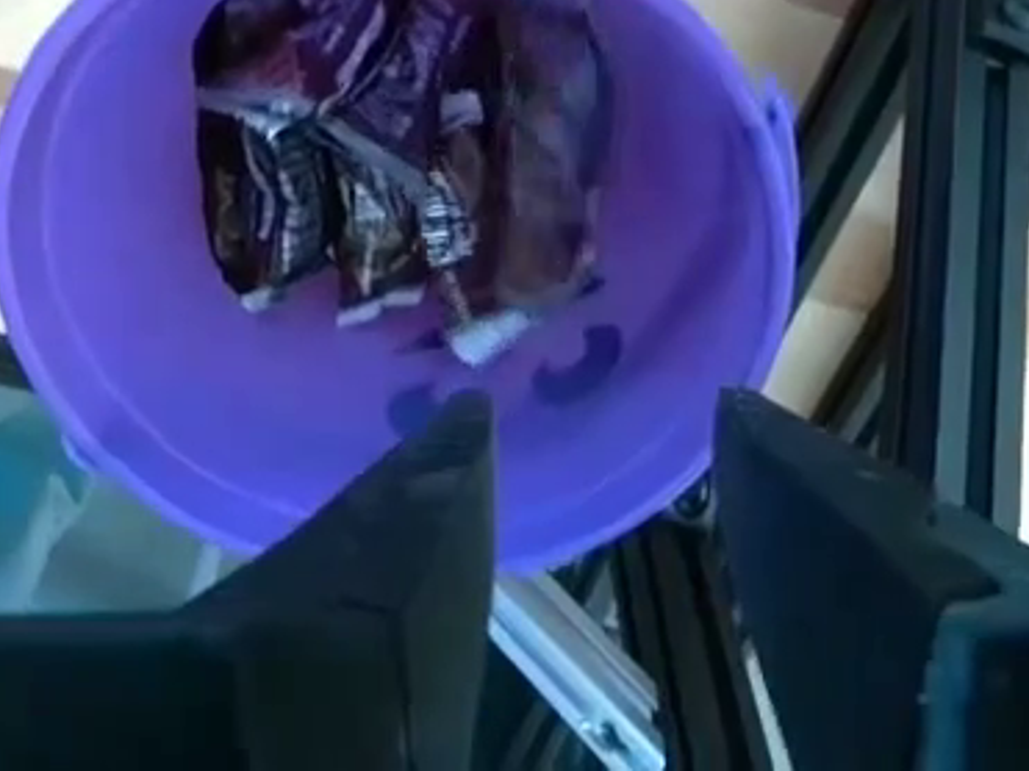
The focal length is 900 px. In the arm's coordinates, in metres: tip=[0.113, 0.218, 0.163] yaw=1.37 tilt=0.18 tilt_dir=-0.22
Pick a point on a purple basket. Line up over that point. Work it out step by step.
Purple basket: pixel (104, 134)
Where the gripper would land: (574, 24)
Offset right in the picture ~ -0.095 m
Offset up in the picture ~ 0.004 m
Picture right, in the arm's axes = (cos(yaw), sin(yaw)) = (cos(1.37), sin(1.37)) = (0.199, 0.980)
Picture up, in the arm's axes = (-sin(yaw), cos(yaw)) = (-0.980, 0.199)
Move = offset right * picture right + offset up * picture up = -0.095 * (0.199, 0.980) + 0.004 * (-0.980, 0.199) = (-0.023, -0.092) m
Goal = tip + move = (0.113, 0.218) + (-0.023, -0.092) = (0.090, 0.126) m
Distance to move = sqrt((-0.023)**2 + (-0.092)**2) = 0.095 m
Lined up already (within 0.02 m)? 0.095 >= 0.02, so no
